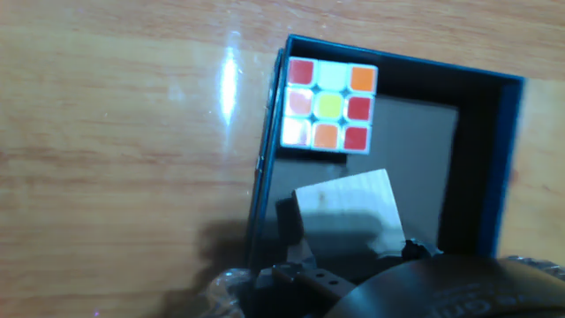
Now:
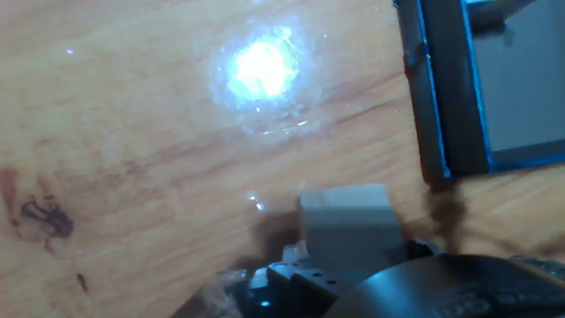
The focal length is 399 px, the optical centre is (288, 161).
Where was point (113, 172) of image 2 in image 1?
out of view
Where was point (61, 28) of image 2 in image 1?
out of view
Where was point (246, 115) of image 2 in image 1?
[118, 147]
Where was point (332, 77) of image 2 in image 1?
[205, 144]
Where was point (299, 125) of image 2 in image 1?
[162, 173]
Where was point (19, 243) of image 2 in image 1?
out of view
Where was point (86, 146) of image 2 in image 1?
out of view
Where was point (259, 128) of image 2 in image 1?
[123, 162]
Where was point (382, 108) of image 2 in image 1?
[237, 185]
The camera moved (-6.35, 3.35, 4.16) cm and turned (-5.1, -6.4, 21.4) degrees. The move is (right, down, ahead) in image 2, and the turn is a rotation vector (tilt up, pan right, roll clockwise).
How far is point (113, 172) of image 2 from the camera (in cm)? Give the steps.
In image 1: out of view, so can't triangulate
Depth by eye ~ 25.9 cm
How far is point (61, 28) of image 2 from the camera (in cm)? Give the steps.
In image 1: out of view, so can't triangulate
Depth by eye ~ 25.1 cm
